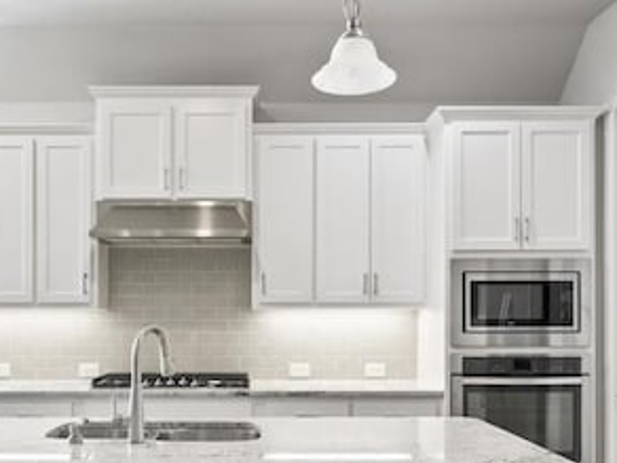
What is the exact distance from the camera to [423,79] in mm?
5252

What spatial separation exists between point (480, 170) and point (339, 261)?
34.9 inches

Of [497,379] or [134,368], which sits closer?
[134,368]

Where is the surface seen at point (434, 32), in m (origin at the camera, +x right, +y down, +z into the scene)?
(0.69, -1.09, 5.09)

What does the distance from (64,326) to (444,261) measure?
2242 mm

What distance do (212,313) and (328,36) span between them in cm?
171

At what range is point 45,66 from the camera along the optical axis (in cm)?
506

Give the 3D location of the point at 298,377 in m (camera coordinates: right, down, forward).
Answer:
(-0.06, 0.86, 5.17)

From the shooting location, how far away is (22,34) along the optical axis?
4973 millimetres

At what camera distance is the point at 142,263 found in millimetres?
5177

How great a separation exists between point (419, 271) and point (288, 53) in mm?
1428

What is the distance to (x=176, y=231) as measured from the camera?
4.66 meters

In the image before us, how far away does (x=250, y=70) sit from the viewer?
515 centimetres

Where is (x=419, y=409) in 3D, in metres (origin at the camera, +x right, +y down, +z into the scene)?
(0.58, 0.92, 4.56)

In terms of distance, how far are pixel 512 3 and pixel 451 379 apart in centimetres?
197

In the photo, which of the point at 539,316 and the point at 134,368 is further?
the point at 539,316

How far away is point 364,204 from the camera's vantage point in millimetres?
4910

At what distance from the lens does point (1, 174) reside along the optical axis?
15.7ft

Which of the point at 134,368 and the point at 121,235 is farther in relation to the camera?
the point at 121,235

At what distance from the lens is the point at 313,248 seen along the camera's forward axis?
4.88 m

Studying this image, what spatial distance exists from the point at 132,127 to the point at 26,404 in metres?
1.57
